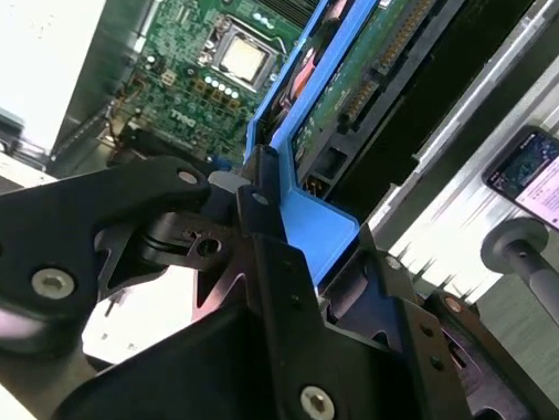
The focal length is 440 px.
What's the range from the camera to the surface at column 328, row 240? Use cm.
12.9 centimetres

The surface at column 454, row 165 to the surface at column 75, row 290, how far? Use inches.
11.5 inches

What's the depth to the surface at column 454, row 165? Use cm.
31.0 centimetres

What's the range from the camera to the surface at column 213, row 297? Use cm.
10.2 centimetres

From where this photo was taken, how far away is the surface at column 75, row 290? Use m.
0.067 metres

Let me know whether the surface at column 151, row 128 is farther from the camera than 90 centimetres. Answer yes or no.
no

